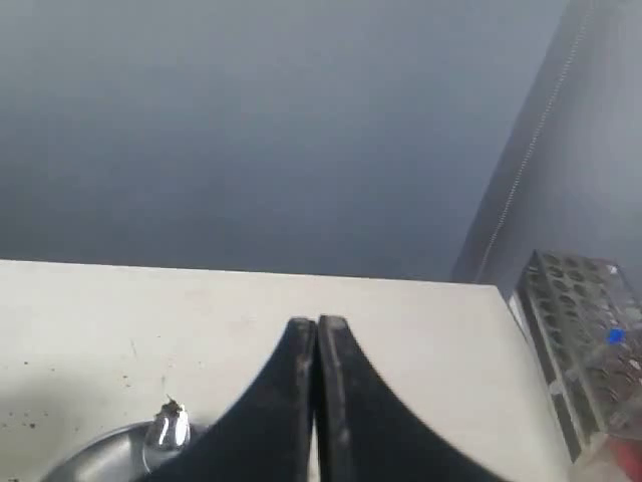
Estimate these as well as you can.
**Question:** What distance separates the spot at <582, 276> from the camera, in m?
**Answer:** 0.642

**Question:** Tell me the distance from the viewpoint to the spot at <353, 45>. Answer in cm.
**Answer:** 80.5

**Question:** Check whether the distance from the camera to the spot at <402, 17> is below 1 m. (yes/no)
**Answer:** Yes

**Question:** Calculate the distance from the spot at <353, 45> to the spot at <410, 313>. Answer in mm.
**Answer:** 436

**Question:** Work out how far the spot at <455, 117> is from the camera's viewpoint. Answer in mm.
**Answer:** 912

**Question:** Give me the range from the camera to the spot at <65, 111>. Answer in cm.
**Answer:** 80.3

